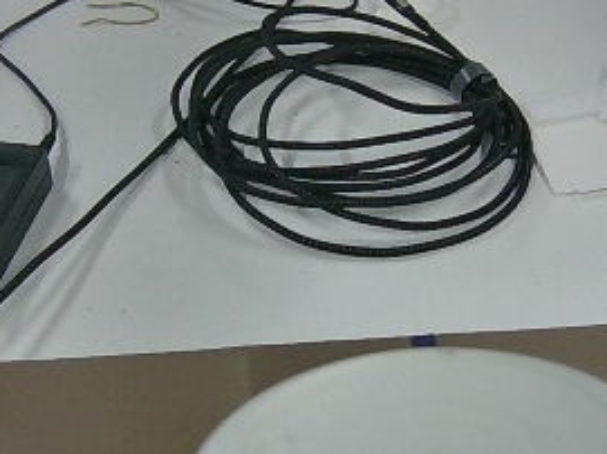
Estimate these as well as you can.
**Question:** Distance from camera: which is greater, the spot at pixel x=249, y=157 or the spot at pixel x=10, y=7? Reply in plain English.
**Answer:** The spot at pixel x=10, y=7.

**Question:** What's the camera's distance to the spot at pixel x=375, y=19? Reply in plain English.
**Answer:** Its depth is about 0.735m.

**Question:** please estimate depth for the spot at pixel x=538, y=77
Reply in plain English.
**Answer:** It's about 0.704m away.

**Question:** Guess how far the spot at pixel x=502, y=443 is from the lens. Reply in plain English.
**Answer:** The spot at pixel x=502, y=443 sits about 0.114m away.

**Question:** What's the camera depth reading for the spot at pixel x=59, y=119? Reply in plain English.
**Answer:** That's 0.674m.

